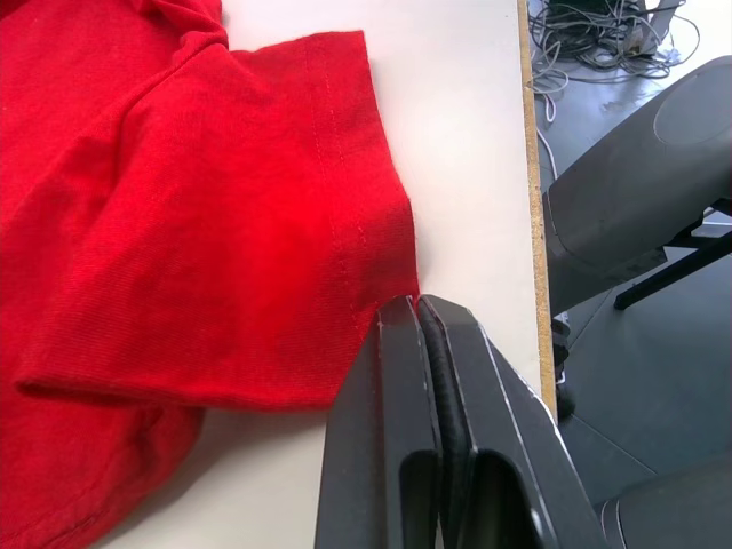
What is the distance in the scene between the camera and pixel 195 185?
0.117m

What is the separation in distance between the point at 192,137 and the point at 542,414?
4.52 inches

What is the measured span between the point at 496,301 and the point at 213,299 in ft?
0.211

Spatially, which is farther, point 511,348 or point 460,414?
point 511,348

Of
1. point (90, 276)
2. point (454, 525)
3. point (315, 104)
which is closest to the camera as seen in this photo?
point (454, 525)

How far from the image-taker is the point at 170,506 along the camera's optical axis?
0.093 metres

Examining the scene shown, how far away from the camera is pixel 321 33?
0.164 meters

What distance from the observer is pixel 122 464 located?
91 millimetres

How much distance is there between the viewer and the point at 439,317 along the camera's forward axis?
0.264 feet

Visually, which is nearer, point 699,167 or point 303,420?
point 303,420

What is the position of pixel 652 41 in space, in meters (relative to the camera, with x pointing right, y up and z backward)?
(0.699, 0.567, -1.075)

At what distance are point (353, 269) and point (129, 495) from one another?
6.7 cm

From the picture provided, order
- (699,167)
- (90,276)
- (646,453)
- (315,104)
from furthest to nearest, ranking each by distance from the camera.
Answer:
(646,453)
(699,167)
(315,104)
(90,276)

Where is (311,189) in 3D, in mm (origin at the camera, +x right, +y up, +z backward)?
(-15, 23, -124)

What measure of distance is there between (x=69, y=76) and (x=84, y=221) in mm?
96

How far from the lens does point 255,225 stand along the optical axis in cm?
11.6

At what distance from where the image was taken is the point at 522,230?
4.44 inches

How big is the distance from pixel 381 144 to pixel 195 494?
10.1 centimetres

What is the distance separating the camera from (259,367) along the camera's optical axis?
0.316 feet

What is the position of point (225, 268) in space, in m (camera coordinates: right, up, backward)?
(-0.033, 0.002, -0.106)

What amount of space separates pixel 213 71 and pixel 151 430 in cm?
11.2

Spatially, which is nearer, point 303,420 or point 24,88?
point 303,420

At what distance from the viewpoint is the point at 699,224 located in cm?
29.2
